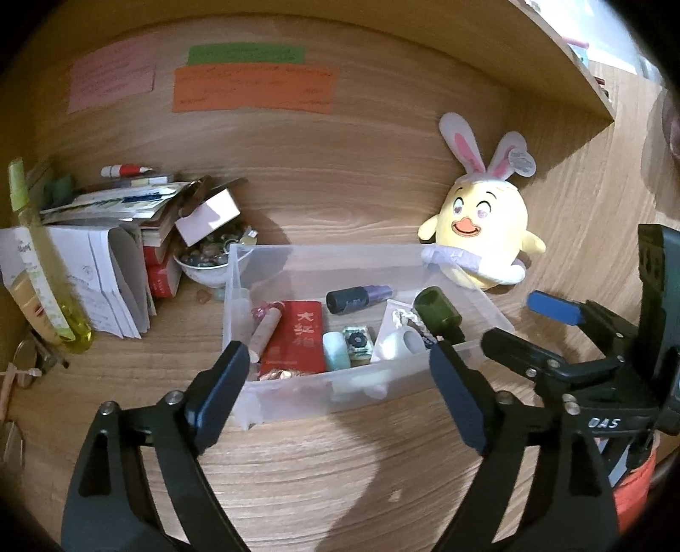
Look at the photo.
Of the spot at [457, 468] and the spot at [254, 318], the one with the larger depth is the spot at [254, 318].
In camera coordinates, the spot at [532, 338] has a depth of 31.3 centimeters.
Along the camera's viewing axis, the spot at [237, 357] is 9.5 centimeters out.
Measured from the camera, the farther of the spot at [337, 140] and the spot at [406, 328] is the spot at [337, 140].
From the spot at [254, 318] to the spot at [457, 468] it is 25.7 centimeters.
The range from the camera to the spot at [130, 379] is 18.0 centimeters.
